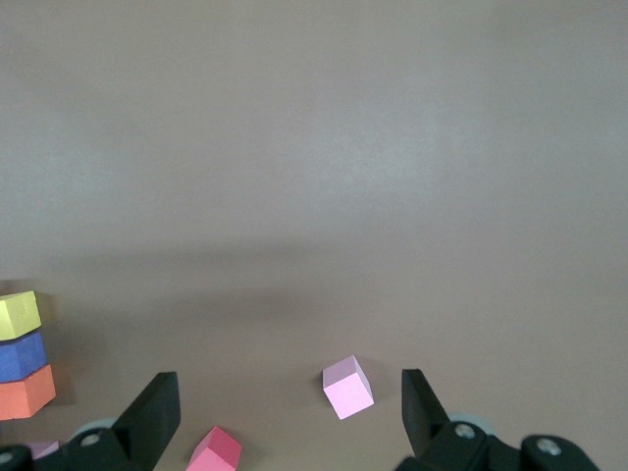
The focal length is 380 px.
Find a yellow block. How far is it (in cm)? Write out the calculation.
Location: (21, 319)
Endpoints: (14, 295), (21, 335)
Apparent size = √((21 − 14)² + (335 − 295)²) = 41 px
Real size ≈ 6.5 cm
Depth = focal length × real size / apparent size = 380 × 6.5 / 41 = 60.2 cm
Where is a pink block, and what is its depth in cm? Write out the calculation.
Location: (345, 383)
Endpoints: (335, 364), (358, 411)
Apparent size = √((358 − 335)² + (411 − 364)²) = 52 px
Real size ≈ 8.1 cm
Depth = focal length × real size / apparent size = 380 × 8.1 / 52 = 59.2 cm
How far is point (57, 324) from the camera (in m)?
0.64
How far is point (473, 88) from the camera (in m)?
0.59
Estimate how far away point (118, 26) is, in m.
0.59
